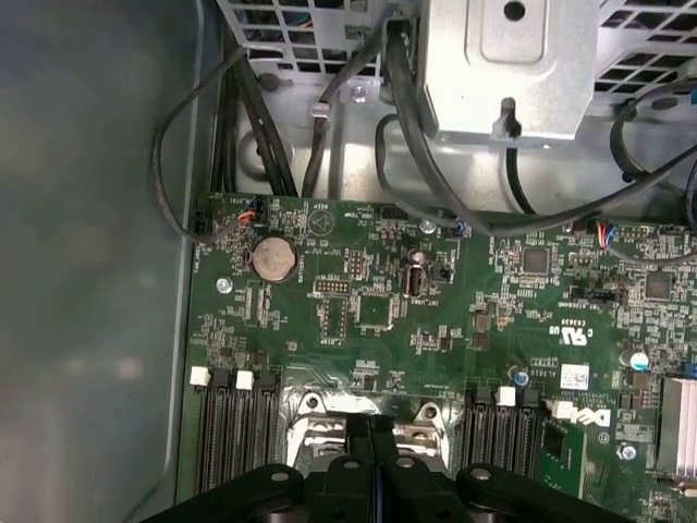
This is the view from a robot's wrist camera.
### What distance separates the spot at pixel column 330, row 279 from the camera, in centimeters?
20.5 cm

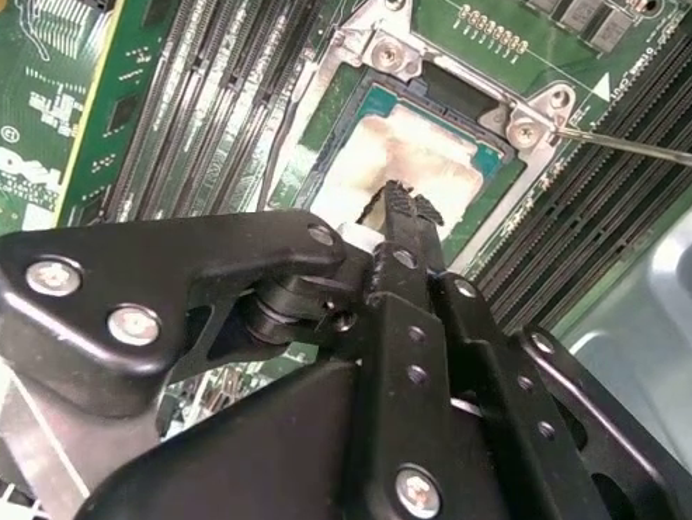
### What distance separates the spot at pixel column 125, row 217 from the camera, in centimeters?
17.9 cm

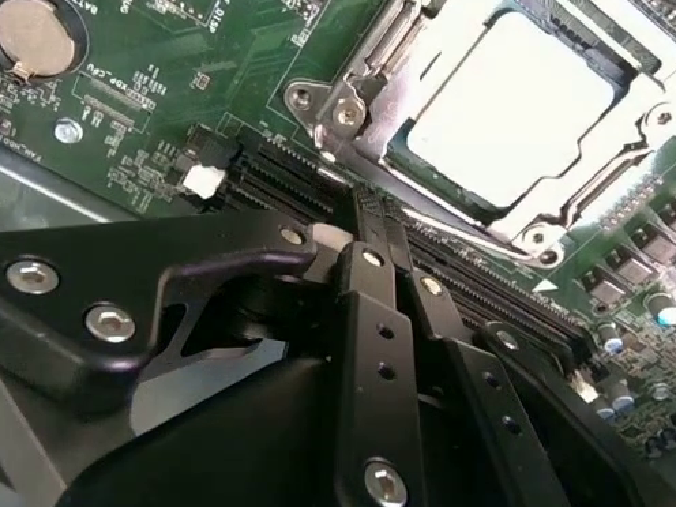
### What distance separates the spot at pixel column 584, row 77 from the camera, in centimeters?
13.5 cm

